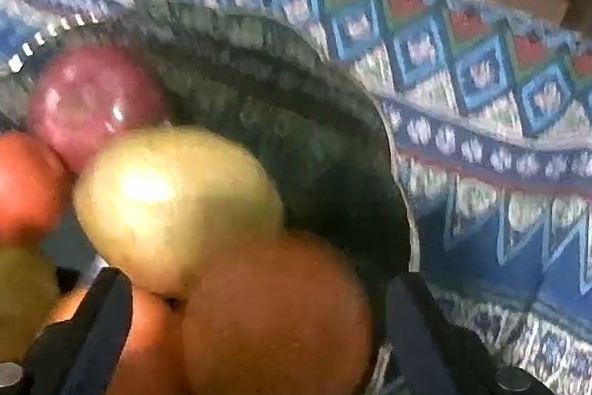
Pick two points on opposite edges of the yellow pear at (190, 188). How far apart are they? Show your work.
Actual span ~ 6.7 cm
Edges: (97, 252), (247, 150)
Apparent span = sqrt((247 - 97)**2 + (252 - 150)**2) = 181 px
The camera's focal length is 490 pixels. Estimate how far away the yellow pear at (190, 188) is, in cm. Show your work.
Depth = focal length * actual span / apparent span = 490 * 6.7 / 181 = 18.1 cm
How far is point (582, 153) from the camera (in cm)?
17.6
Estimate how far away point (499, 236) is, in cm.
18.6
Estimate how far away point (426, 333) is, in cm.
8.4
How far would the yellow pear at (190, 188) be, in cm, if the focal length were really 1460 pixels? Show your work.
Depth = focal length * actual span / apparent span = 1460 * 6.7 / 181 = 54.0 cm
